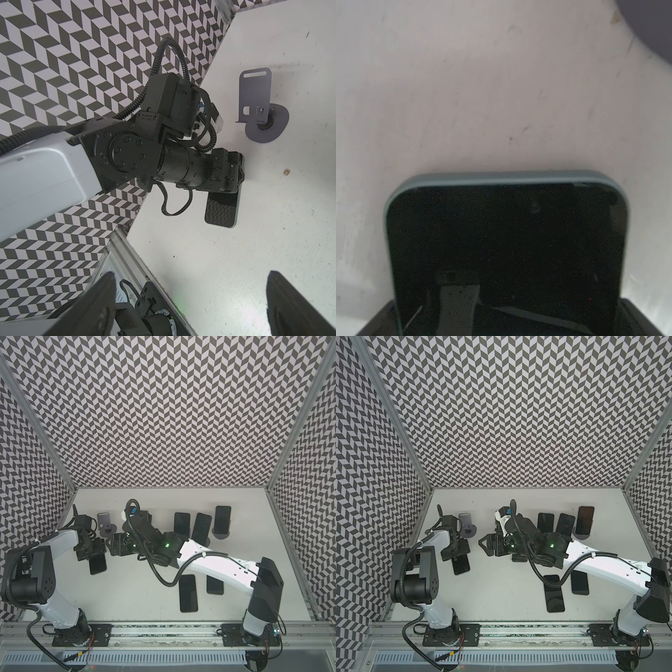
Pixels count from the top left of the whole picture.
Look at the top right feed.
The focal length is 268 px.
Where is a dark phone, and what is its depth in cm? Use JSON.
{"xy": [504, 250], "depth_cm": 8.1}
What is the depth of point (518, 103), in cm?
7.8
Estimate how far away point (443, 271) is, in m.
0.083
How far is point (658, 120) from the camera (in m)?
0.081
